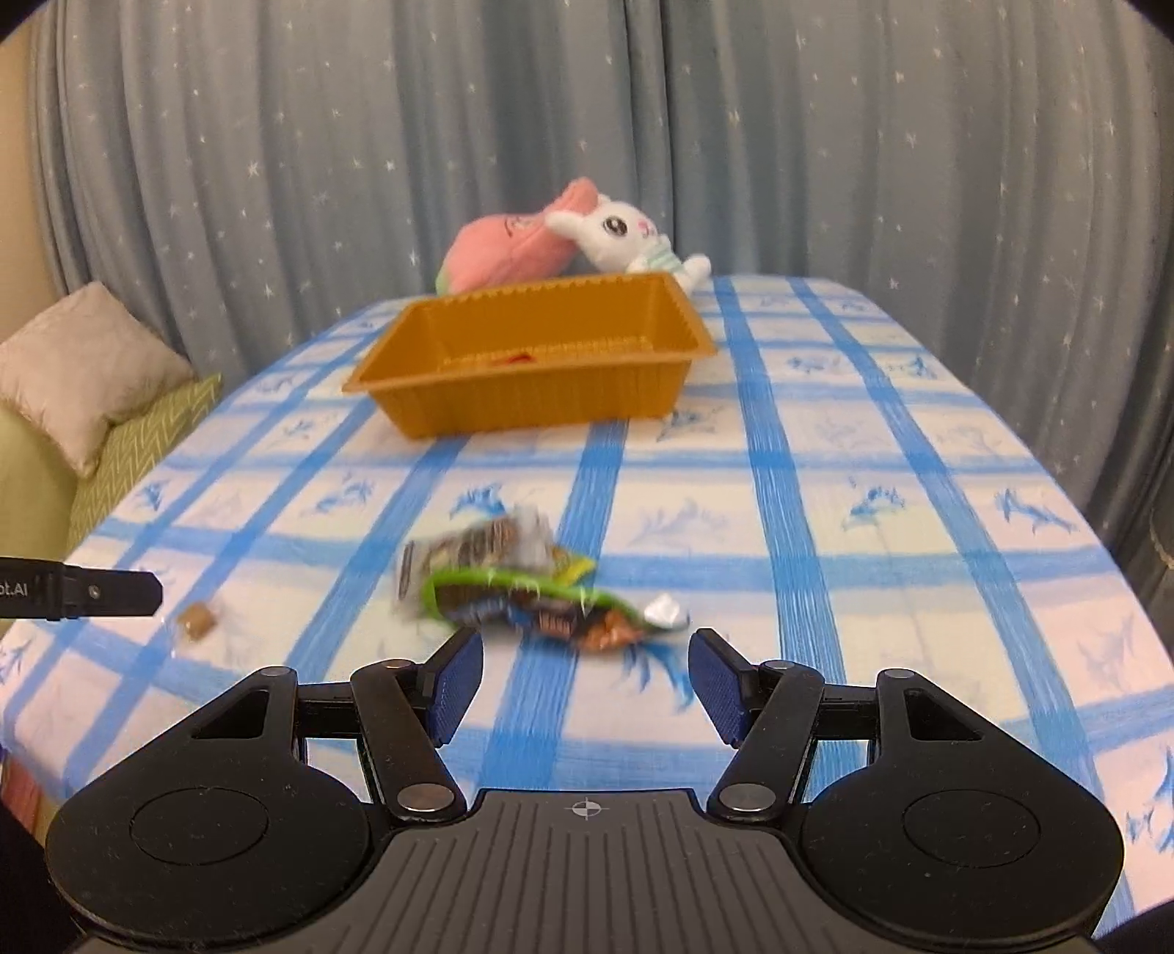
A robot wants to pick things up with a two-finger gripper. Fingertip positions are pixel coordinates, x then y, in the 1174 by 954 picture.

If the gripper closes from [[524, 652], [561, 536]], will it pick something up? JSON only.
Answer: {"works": true}

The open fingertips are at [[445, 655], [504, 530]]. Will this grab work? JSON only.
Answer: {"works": true}

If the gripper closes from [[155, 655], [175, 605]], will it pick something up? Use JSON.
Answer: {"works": false, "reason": "misses"}

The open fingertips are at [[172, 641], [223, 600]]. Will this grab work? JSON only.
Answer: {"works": true}

